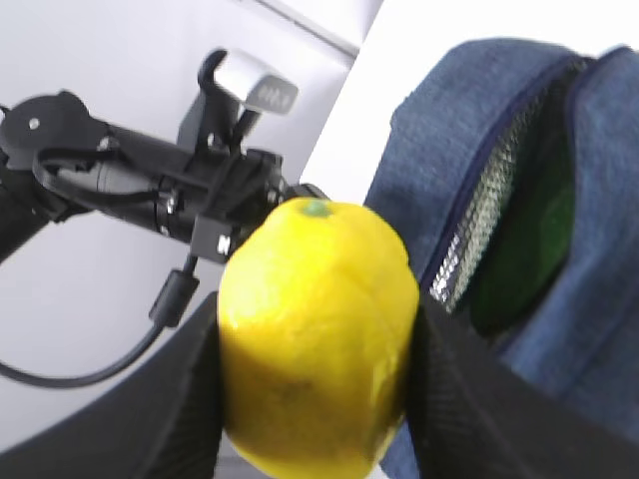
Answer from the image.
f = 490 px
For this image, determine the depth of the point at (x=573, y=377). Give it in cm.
16.9cm
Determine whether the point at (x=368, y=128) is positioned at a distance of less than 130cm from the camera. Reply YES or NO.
YES
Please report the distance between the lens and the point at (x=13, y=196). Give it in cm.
28.1cm
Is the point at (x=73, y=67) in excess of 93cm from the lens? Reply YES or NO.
NO
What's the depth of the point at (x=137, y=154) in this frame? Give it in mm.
269mm
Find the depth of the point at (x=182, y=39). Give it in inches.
23.5in
